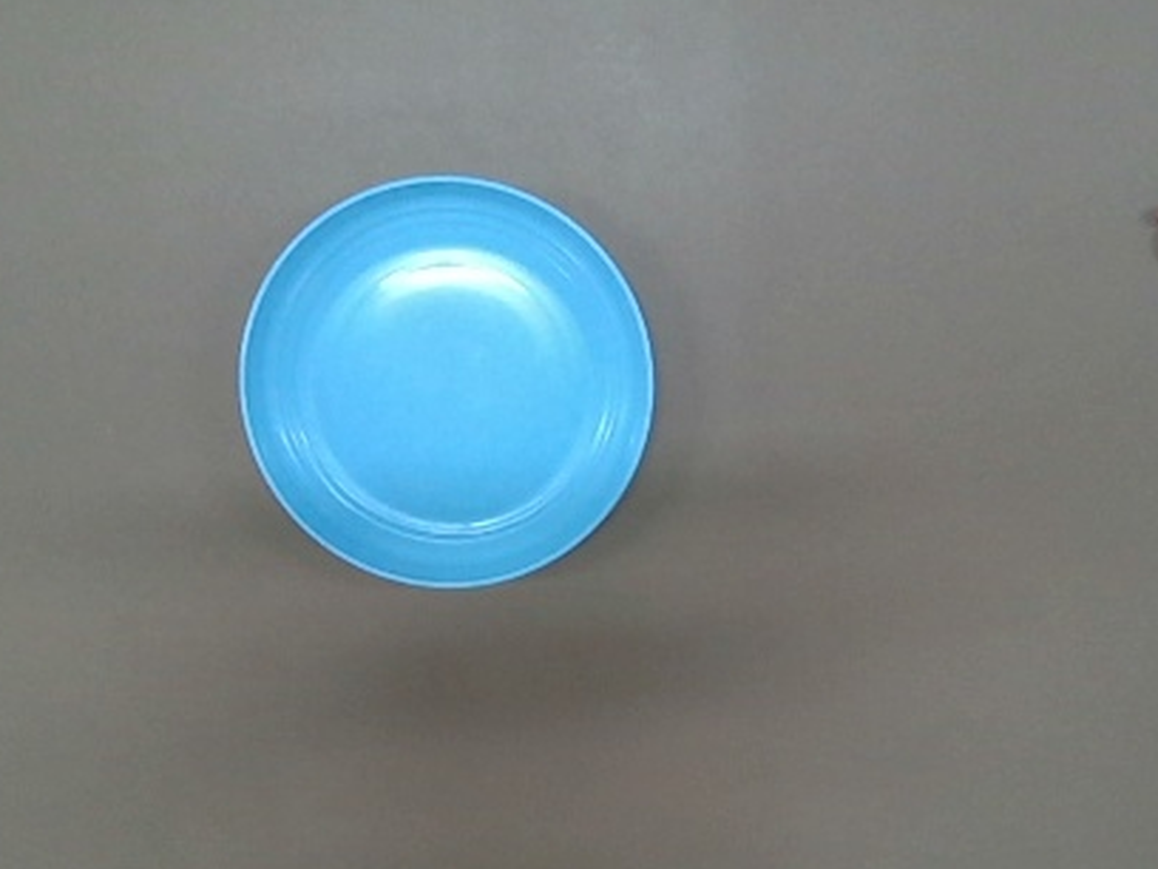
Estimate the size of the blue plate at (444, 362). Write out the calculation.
Physical size ≈ 19.6 cm
Edge pixels: (447, 177), (447, 586)
Size in the image = 586 - 177 = 409 px
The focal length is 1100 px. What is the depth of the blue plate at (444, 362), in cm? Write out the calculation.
Depth = focal length × physical size / size in the image = 1100 × 19.6 / 409 = 52.7 cm
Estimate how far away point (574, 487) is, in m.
0.548
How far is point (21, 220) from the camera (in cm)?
53.1
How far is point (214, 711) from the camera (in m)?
0.584
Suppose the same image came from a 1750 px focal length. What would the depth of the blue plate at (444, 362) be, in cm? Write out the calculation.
Depth = focal length × physical size / size in the image = 1750 × 19.6 / 409 = 83.9 cm
